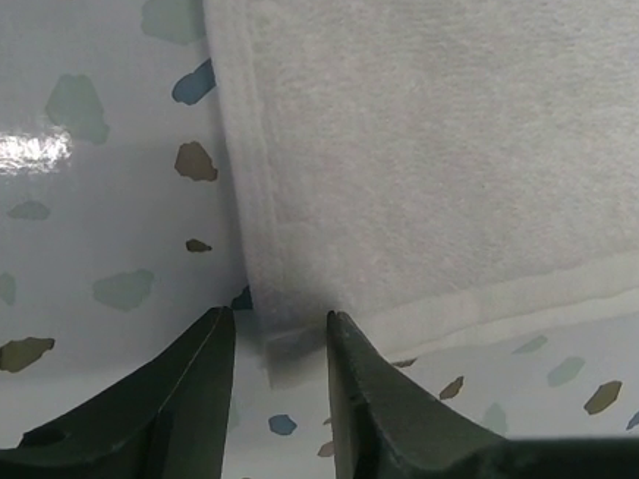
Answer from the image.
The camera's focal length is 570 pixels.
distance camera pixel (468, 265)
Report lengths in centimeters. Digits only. 16.5
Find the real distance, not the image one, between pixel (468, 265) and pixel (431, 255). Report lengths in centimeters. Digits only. 1.3
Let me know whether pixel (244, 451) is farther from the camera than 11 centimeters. Yes.
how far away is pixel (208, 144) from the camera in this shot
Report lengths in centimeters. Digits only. 13.1
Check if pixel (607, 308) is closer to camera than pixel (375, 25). No.
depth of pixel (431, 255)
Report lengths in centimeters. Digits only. 16.0
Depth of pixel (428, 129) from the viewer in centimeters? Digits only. 14.2
